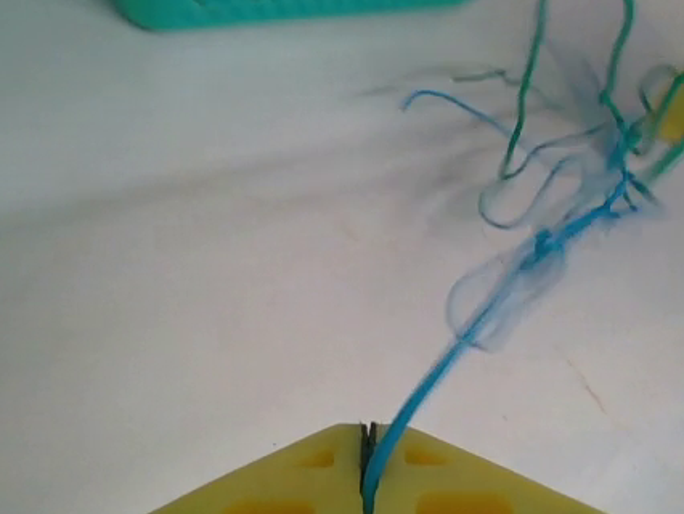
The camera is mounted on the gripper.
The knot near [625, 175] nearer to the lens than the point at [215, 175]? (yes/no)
no
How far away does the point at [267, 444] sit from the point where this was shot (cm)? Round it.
Around 22 cm.
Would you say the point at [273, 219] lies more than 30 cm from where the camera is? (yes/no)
no
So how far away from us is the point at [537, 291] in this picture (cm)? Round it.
It's about 30 cm away.
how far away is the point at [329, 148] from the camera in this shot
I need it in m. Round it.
0.28 m or so.
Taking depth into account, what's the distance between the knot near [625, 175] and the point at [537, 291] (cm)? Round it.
Roughly 11 cm.
